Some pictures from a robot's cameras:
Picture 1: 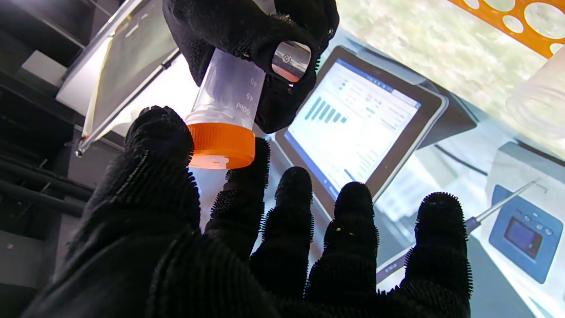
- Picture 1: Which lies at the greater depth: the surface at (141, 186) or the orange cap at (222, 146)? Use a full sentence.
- Of the surface at (141, 186) and the orange cap at (222, 146), the camera is farther from the orange cap at (222, 146).
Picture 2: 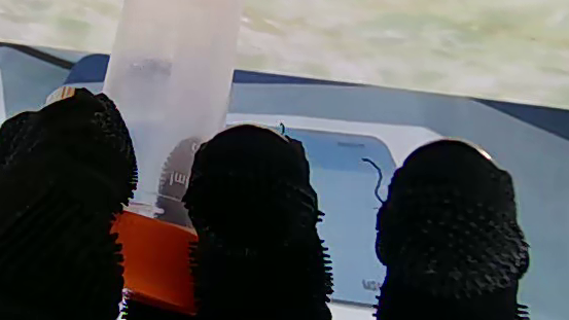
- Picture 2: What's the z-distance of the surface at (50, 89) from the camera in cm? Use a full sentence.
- In camera coordinates, the surface at (50, 89) has a depth of 60.7 cm.
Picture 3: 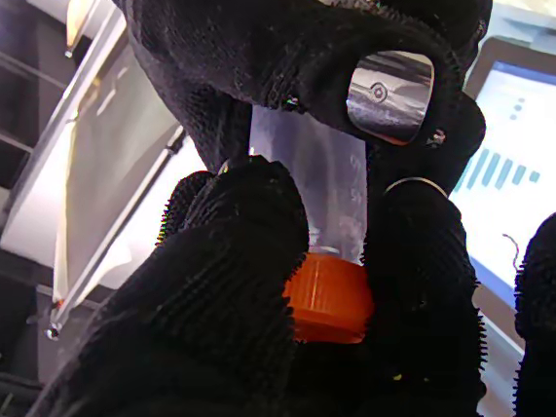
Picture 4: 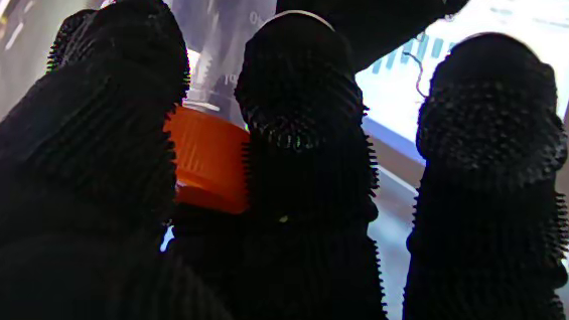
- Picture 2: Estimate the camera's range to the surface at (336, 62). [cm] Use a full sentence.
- The range from the camera to the surface at (336, 62) is 39.9 cm.
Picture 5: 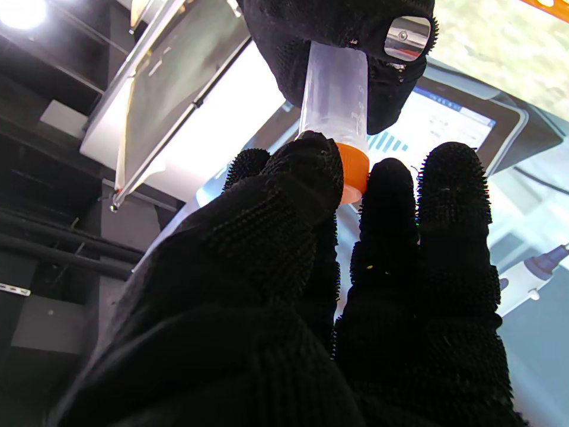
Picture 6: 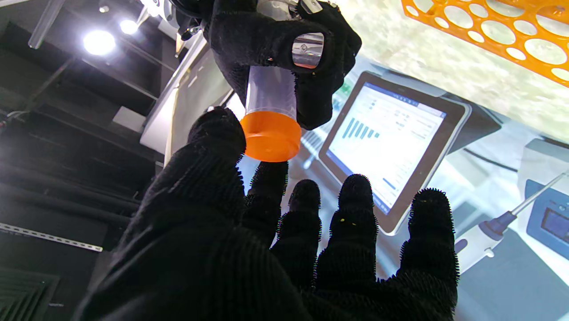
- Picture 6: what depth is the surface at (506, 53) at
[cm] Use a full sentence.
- Relative to the camera, the surface at (506, 53) sits at a depth of 21.6 cm.
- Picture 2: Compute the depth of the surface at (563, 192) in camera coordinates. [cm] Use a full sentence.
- Relative to the camera, the surface at (563, 192) sits at a depth of 62.5 cm.
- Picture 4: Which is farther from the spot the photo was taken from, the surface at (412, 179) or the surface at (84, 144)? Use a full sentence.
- Measured from the camera, the farther of the surface at (412, 179) and the surface at (84, 144) is the surface at (412, 179).
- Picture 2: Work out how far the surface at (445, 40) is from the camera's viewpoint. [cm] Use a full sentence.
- The surface at (445, 40) lies at roughly 35.7 cm from the camera.
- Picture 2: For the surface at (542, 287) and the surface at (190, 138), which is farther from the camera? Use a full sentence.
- When the surface at (542, 287) and the surface at (190, 138) are compared by camera distance, the farther is the surface at (542, 287).
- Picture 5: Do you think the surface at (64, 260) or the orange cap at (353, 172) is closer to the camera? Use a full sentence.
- Of the two, the surface at (64, 260) and the orange cap at (353, 172), the one nearest the camera is the orange cap at (353, 172).
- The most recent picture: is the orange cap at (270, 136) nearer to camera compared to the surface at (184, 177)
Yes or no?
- no
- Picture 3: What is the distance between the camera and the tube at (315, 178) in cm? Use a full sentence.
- The distance from the camera to the tube at (315, 178) comes out to 13.8 cm.
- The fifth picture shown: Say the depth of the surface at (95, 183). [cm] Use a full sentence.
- The camera sees the surface at (95, 183) at a depth of 325.8 cm.
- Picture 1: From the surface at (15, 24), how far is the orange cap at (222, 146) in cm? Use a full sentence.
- The estimated distance from the orange cap at (222, 146) to the surface at (15, 24) is 459.2 cm.
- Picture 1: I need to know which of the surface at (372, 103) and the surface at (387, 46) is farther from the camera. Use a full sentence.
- When the surface at (372, 103) and the surface at (387, 46) are compared by camera distance, the farther is the surface at (372, 103).
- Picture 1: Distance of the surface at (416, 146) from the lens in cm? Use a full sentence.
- The surface at (416, 146) appears at a camera distance of 64.8 cm.
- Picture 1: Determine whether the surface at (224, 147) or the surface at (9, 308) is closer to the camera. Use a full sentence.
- Measured from the camera, the closer of the surface at (224, 147) and the surface at (9, 308) is the surface at (224, 147).
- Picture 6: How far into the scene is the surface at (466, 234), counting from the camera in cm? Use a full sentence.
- The z-distance from the camera to the surface at (466, 234) is 51.4 cm.
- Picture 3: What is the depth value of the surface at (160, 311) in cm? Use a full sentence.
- The distance from the camera to the surface at (160, 311) is 7.1 cm.
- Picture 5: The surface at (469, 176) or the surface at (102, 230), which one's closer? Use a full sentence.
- When the surface at (102, 230) and the surface at (469, 176) are compared by distance to the camera, the closer is the surface at (469, 176).
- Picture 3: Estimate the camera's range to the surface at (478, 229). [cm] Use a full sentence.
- The picture puts the surface at (478, 229) at a depth of 75.1 cm.
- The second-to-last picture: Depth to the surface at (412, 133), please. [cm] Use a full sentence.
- From the lens, the surface at (412, 133) is about 77.9 cm away.
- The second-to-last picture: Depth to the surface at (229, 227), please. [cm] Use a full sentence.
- The camera sees the surface at (229, 227) at a depth of 6.6 cm.
